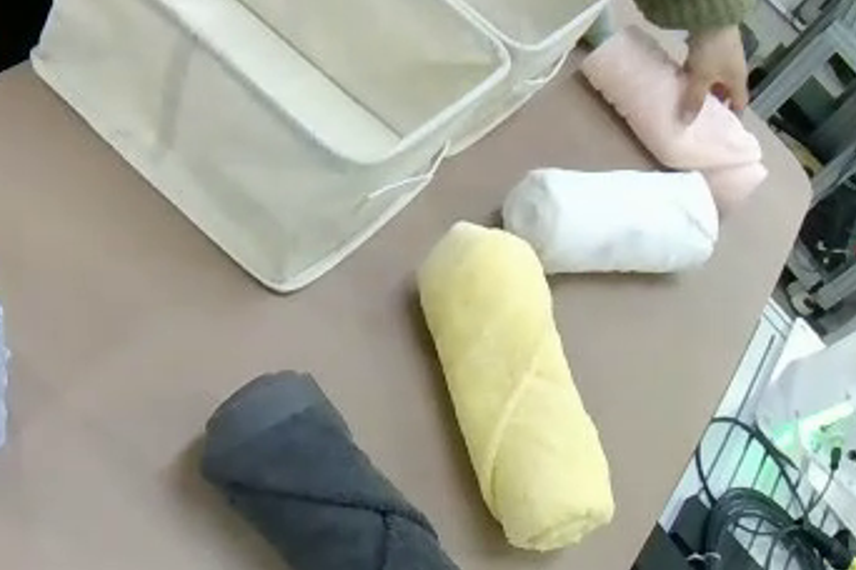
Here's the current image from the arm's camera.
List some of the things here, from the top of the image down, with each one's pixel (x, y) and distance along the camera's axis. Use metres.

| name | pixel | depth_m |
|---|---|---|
| white rolled towel | [574, 221] | 0.679 |
| yellow rolled towel | [536, 453] | 0.570 |

